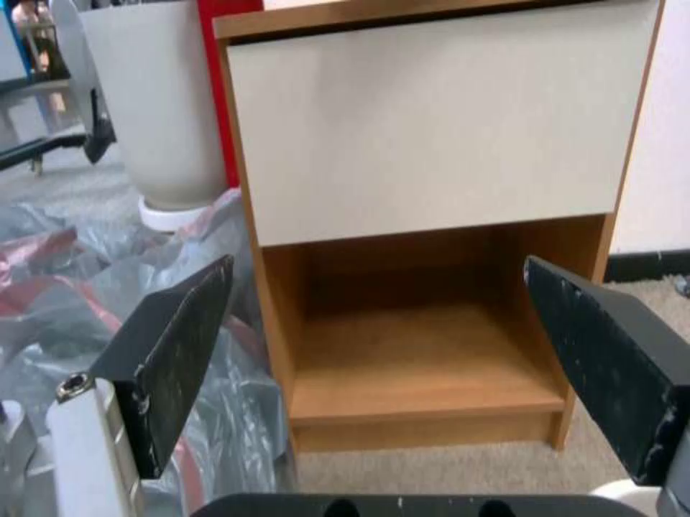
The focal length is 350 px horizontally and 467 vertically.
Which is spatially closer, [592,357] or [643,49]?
[592,357]

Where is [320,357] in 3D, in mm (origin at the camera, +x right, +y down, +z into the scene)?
(-38, 118, 565)

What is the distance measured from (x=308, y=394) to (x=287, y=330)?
0.08 m

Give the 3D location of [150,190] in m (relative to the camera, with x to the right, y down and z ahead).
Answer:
(-0.546, -0.144, 0.989)

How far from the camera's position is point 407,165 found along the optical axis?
0.34 m

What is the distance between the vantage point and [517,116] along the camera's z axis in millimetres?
322

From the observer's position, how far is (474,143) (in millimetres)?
331

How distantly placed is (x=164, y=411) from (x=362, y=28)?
289 mm

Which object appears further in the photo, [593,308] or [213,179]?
[213,179]

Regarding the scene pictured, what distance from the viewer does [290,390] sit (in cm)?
49.6

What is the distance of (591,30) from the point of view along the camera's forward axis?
0.29 m

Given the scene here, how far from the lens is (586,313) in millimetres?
91

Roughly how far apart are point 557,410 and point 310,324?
386mm

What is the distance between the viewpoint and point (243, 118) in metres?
0.33

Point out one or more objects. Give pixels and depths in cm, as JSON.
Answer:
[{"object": "table", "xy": [432, 144], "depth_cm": 33.2}]

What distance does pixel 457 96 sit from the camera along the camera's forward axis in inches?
12.43

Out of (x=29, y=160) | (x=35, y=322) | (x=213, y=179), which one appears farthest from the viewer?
(x=29, y=160)

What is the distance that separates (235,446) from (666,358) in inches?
15.23
